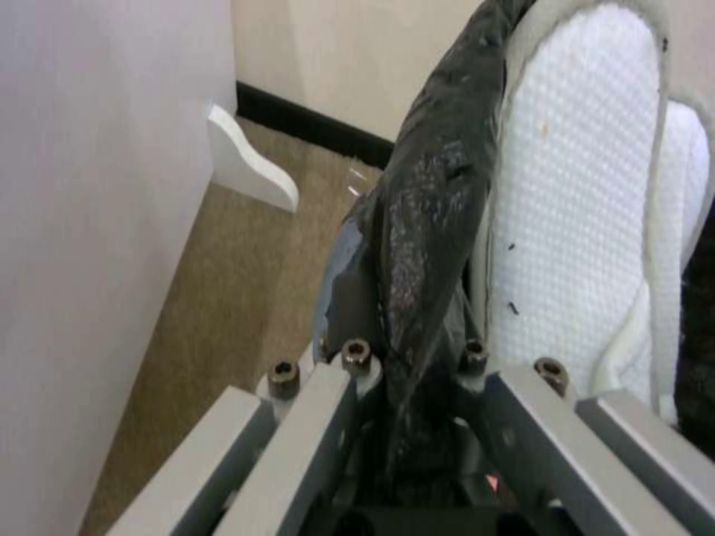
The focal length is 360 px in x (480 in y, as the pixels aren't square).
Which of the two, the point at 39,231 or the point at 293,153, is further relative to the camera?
the point at 293,153

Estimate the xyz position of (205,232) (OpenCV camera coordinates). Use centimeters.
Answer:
(-21.2, -3.5, 51.6)

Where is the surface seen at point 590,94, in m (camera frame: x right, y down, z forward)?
(0.088, -0.048, 0.136)

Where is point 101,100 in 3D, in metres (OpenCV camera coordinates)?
(-0.173, -0.084, 0.249)

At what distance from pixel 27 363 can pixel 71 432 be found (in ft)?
0.304

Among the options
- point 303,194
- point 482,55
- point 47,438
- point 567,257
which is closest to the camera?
point 482,55

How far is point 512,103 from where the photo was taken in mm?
135

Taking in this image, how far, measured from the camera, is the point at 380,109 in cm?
56.9

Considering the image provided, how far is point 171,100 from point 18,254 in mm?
187

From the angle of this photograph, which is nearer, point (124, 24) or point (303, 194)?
point (124, 24)

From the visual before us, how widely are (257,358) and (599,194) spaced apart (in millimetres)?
415

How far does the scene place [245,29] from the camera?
0.515 metres

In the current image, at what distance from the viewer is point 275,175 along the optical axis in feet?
1.764

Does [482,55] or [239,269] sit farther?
[239,269]

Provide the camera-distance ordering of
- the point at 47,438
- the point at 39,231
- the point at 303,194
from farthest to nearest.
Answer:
the point at 303,194 → the point at 47,438 → the point at 39,231

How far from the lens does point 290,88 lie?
0.573 m

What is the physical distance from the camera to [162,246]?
408 millimetres

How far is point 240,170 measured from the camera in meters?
0.528

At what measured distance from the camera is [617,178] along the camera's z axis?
0.148 meters

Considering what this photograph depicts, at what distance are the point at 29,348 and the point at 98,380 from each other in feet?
0.359

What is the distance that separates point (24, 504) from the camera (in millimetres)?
260

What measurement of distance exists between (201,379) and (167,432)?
0.056m

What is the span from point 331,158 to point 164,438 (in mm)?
396
